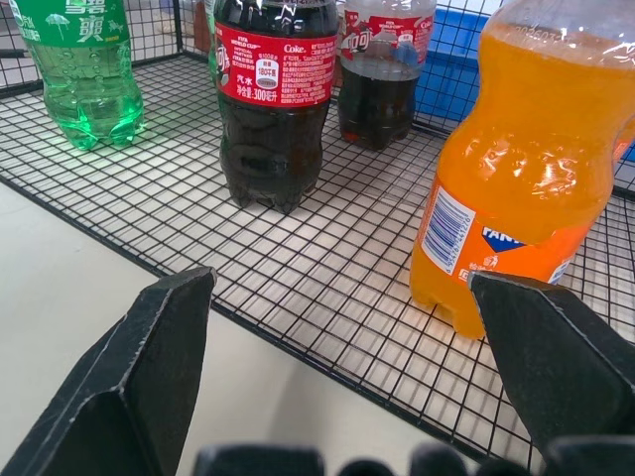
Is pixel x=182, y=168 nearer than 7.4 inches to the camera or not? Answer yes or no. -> No.
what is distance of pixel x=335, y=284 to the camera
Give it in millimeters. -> 208 millimeters.
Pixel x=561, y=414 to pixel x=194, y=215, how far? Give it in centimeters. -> 21.1 centimeters.
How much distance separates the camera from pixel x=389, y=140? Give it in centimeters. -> 33.6 centimeters.
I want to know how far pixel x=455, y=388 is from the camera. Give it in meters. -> 0.166 meters.
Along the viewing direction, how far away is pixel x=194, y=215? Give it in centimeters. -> 23.9 centimeters.
